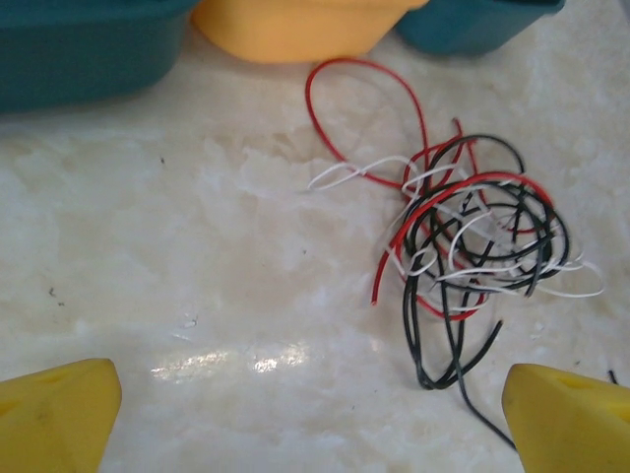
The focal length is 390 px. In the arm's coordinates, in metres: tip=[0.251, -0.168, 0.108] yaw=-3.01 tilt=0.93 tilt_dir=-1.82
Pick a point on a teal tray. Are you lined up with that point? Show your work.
Teal tray: pixel (69, 51)
Spot straight below the gripper: (214, 387)
Offset right in the image ≈ -0.079 m
Offset up in the image ≈ 0.113 m
Image right, in the arm's axes = (cos(yaw), sin(yaw)) = (cos(-3.01), sin(-3.01)) = (-0.991, -0.131)
Image up, in the arm's axes = (-sin(yaw), cos(yaw)) = (0.131, -0.991)
Move = offset right · image right + offset up · image up = -0.079 · (-0.991, -0.131) + 0.113 · (0.131, -0.991) = (0.093, -0.102) m
Goal = tip + move = (0.251, -0.168) + (0.093, -0.102) = (0.344, -0.270) m
Length of the move = √(0.093² + (-0.102)²) = 0.138 m
Lined up (within 0.02 m)? 0.138 ≥ 0.02, so no
